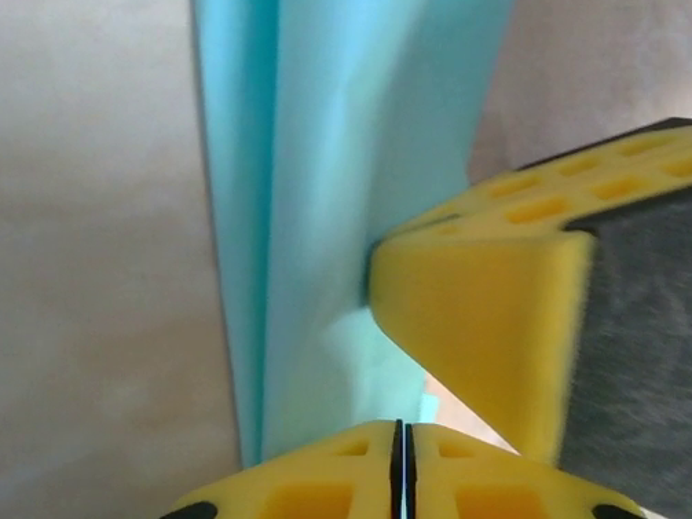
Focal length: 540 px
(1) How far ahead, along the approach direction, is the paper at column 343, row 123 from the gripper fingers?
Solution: 15mm
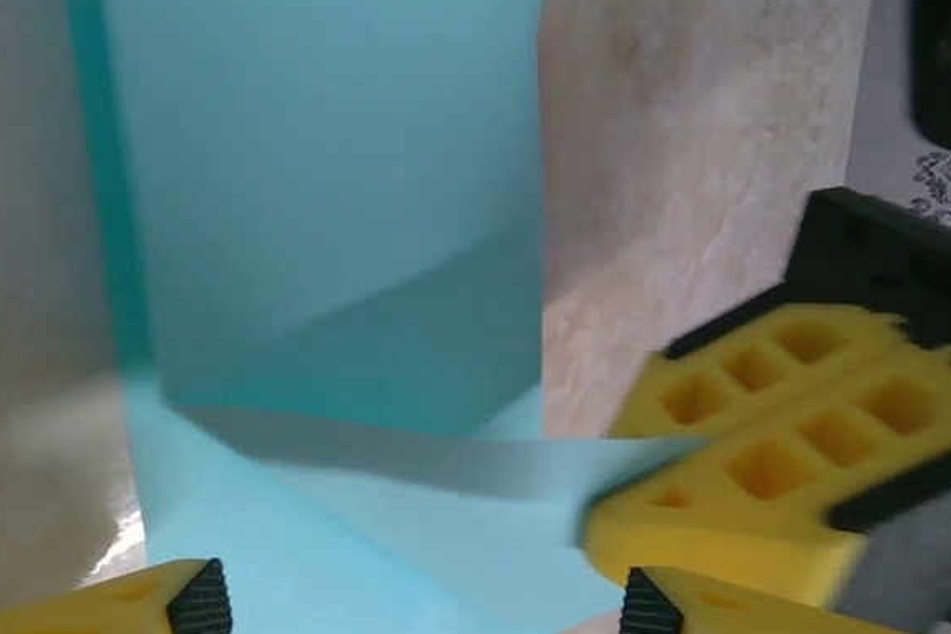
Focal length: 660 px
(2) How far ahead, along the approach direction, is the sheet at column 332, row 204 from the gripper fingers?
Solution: 50mm
